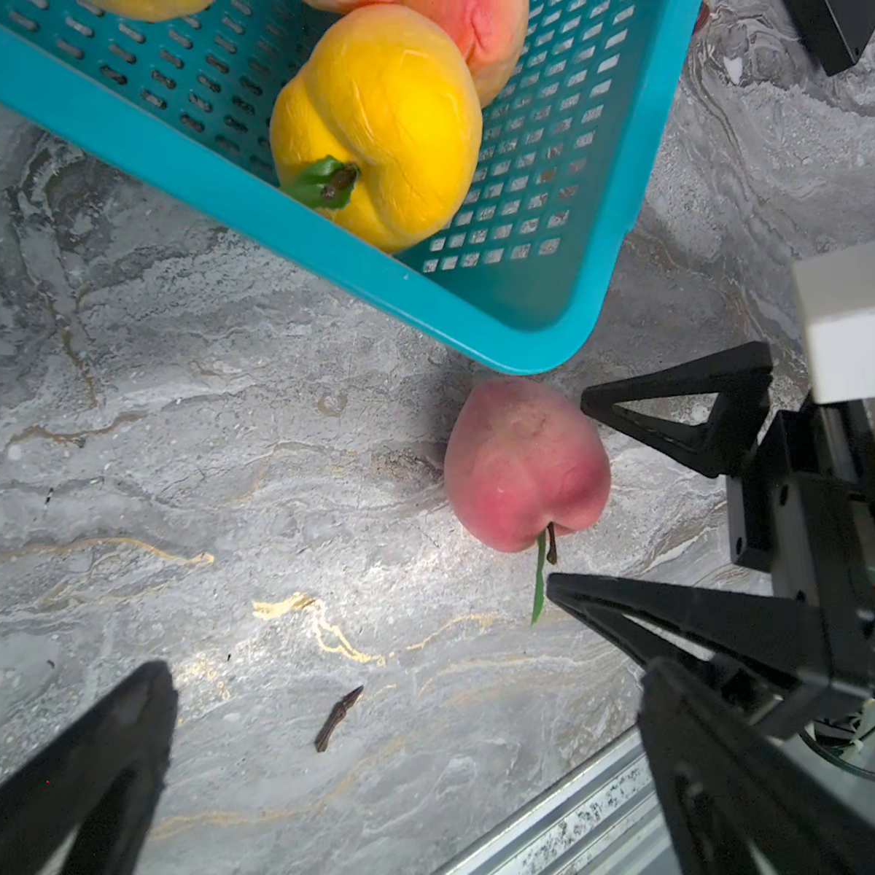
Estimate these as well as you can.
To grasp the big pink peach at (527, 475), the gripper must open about 7.3 cm.
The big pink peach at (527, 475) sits 20.7 cm from the camera.
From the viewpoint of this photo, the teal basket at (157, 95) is 19.8 cm away.
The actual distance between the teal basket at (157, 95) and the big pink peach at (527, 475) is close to 21.0 cm.
